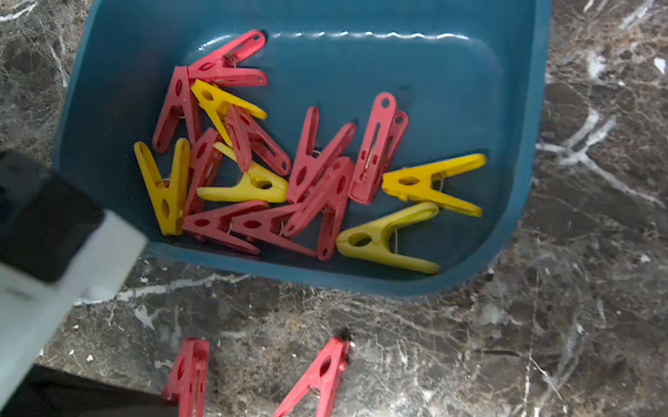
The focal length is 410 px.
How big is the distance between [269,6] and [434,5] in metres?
0.103

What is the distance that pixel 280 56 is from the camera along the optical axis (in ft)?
0.939

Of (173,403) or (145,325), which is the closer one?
(173,403)

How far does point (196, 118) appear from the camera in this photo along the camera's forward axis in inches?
11.31

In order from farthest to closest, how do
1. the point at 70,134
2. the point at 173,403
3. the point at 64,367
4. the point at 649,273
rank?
the point at 64,367
the point at 70,134
the point at 173,403
the point at 649,273

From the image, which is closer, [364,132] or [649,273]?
[649,273]

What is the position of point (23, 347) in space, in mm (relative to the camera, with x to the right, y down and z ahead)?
(-102, 43, 140)

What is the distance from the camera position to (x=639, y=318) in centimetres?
18.3

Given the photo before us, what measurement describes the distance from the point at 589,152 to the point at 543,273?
65 mm

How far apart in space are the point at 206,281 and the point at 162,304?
0.035 m

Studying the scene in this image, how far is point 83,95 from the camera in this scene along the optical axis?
25.2 centimetres

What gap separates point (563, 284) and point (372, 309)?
0.333 feet

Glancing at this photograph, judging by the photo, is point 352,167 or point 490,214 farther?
point 352,167

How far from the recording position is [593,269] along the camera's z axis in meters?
0.195

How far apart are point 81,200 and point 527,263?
0.198m

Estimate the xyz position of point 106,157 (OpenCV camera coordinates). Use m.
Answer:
(-0.134, -0.027, 0.262)

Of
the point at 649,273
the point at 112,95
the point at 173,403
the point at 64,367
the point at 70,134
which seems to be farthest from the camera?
the point at 64,367

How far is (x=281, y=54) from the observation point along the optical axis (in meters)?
0.286

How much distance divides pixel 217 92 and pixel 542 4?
0.196m

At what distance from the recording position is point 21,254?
5.42 inches

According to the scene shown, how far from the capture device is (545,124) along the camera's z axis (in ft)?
0.725

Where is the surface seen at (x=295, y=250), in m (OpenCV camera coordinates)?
(-0.021, 0.024, 0.237)

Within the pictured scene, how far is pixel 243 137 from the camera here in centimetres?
25.9
